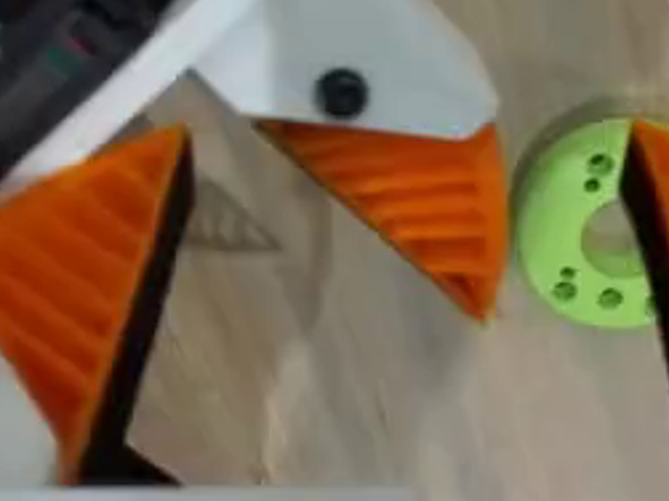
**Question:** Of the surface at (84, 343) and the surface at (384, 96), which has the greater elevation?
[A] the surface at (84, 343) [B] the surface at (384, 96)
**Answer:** A

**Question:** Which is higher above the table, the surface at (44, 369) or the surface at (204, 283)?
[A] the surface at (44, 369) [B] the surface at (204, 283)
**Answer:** A

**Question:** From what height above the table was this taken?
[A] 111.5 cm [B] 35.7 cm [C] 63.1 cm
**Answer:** B

